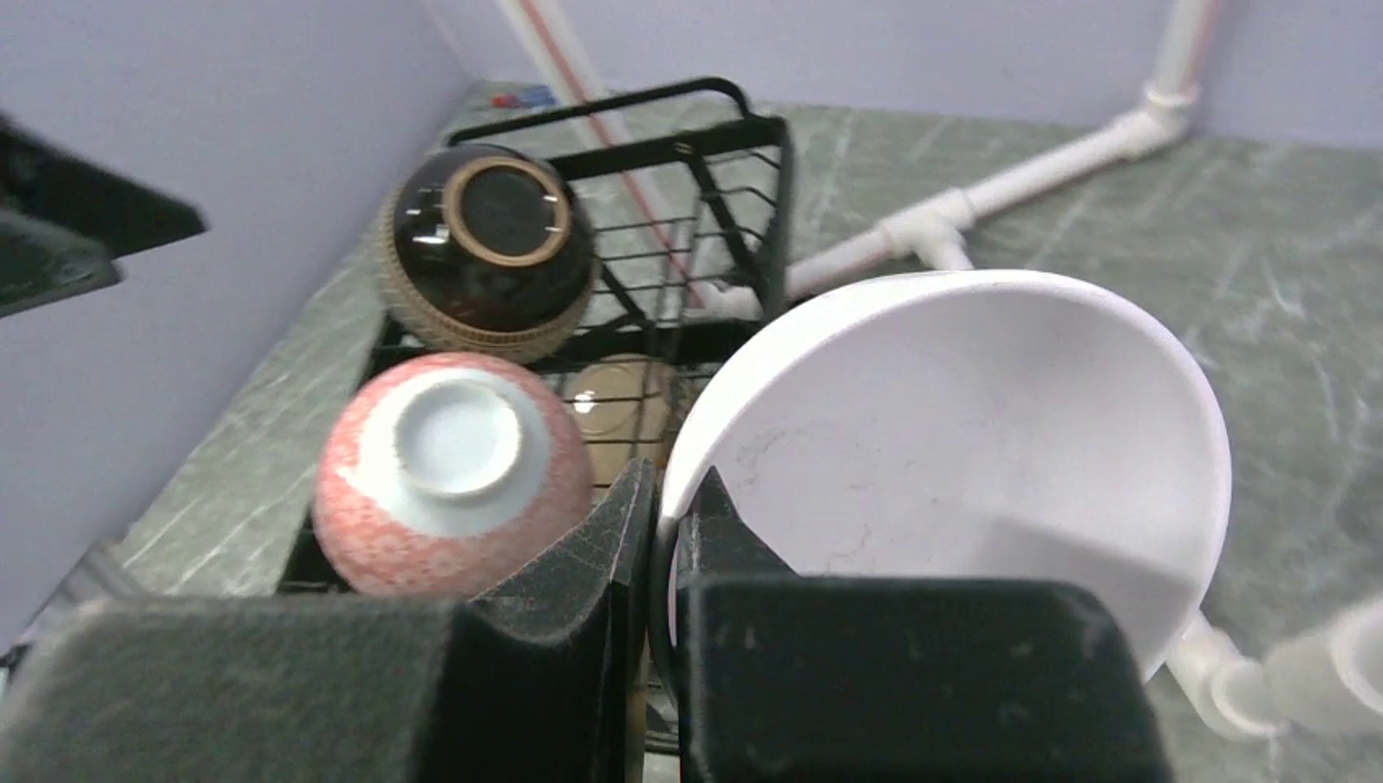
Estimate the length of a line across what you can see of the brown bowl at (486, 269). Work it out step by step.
Actual span ≈ 10.1 cm
Opposite edges: (378, 234), (599, 267)
Span in the image = √((599 - 378)² + (267 - 234)²) = 223 px
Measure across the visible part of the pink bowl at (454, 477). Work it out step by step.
Actual span ≈ 10.4 cm
Opposite edges: (319, 469), (590, 478)
Span in the image = √((590 - 319)² + (478 - 469)²) = 271 px
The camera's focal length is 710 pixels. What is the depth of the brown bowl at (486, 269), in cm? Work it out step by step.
Depth = focal length × actual span / span in the image = 710 × 10.1 / 223 = 32.2 cm
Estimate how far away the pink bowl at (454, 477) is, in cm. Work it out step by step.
Depth = focal length × actual span / span in the image = 710 × 10.4 / 271 = 27.2 cm
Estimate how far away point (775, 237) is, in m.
0.304
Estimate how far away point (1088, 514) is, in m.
0.158
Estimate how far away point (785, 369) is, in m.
0.110
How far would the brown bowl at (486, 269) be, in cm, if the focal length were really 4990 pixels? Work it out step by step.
Depth = focal length × actual span / span in the image = 4990 × 10.1 / 223 = 226.0 cm
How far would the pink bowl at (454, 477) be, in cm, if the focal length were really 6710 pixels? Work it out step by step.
Depth = focal length × actual span / span in the image = 6710 × 10.4 / 271 = 257.5 cm
